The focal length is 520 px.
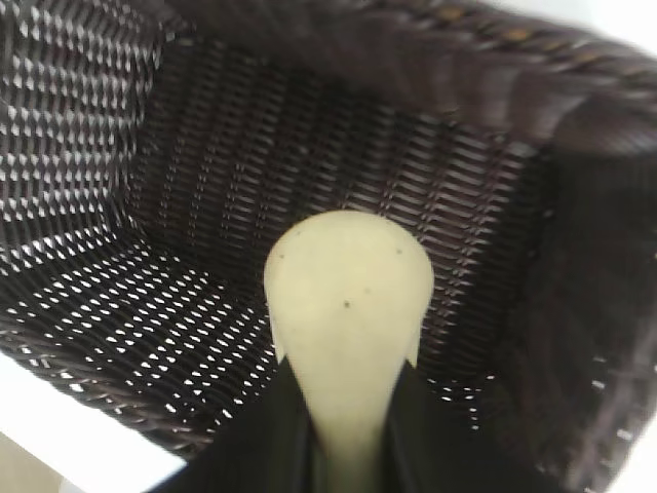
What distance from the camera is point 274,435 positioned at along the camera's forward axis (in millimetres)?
78

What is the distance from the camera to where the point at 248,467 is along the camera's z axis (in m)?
0.070

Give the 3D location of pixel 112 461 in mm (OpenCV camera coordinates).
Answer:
(-123, 129, 303)

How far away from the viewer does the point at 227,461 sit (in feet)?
0.237

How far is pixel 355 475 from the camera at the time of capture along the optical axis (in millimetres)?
80

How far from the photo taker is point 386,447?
0.253 feet

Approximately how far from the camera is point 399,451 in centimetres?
7.4

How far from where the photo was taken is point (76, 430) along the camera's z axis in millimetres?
306

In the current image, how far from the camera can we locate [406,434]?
0.078 m

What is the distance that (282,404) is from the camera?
0.087 m
